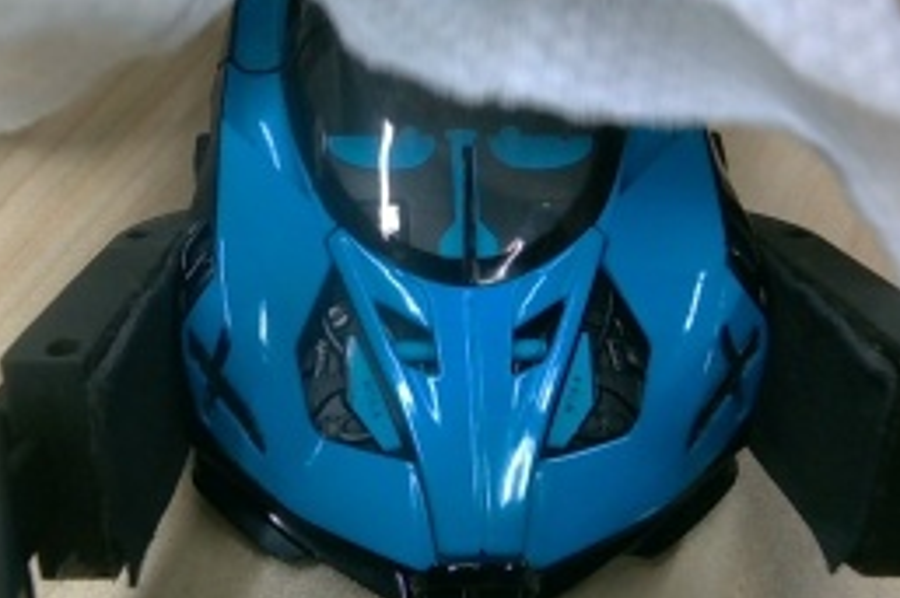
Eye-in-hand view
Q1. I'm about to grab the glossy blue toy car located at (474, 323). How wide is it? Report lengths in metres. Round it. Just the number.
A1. 0.06

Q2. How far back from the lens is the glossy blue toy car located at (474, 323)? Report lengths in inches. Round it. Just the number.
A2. 3

